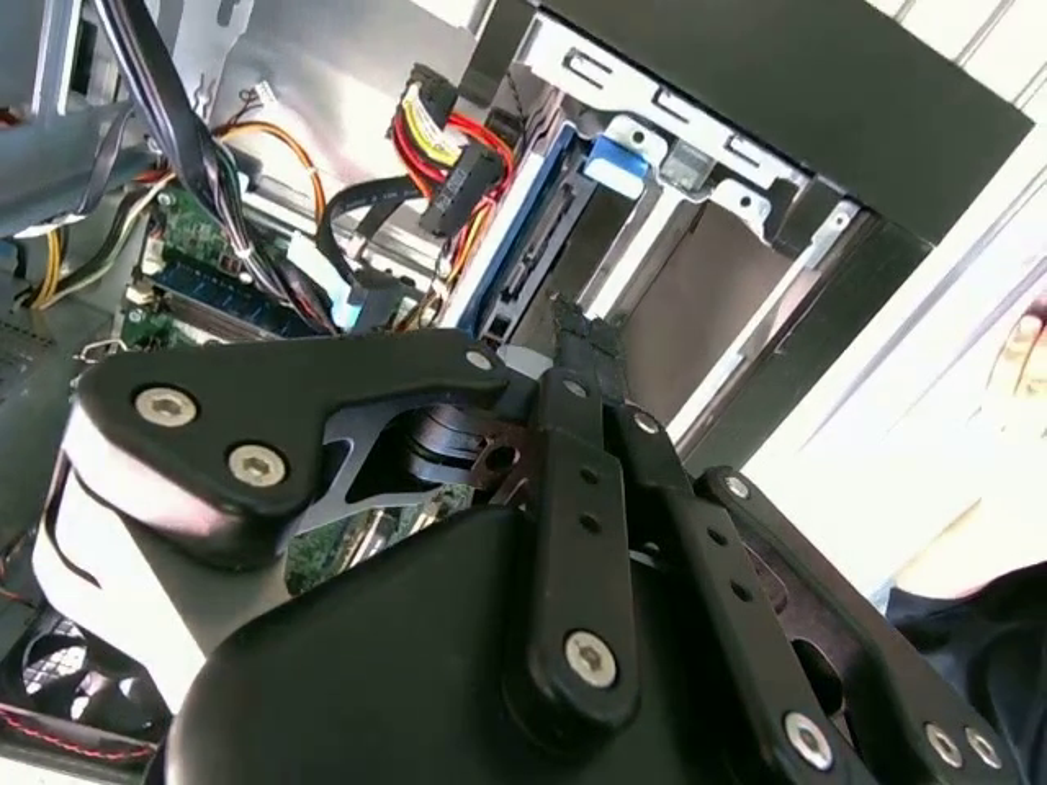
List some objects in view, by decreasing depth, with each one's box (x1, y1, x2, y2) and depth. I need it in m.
- green circuit board: [119, 309, 175, 350], 0.357 m
- black computer fan: [3, 631, 170, 741], 0.337 m
- black cable bundle: [54, 193, 141, 296], 0.332 m
- green circuit board: [159, 188, 288, 275], 0.331 m
- black cable bundle: [95, 0, 330, 329], 0.245 m
- black cable bundle: [75, 106, 134, 216], 0.240 m
- black cable bundle: [316, 177, 422, 285], 0.213 m
- black power connector: [398, 64, 458, 129], 0.188 m
- blue plastic latch: [582, 137, 649, 200], 0.172 m
- black power connector: [420, 142, 504, 237], 0.151 m

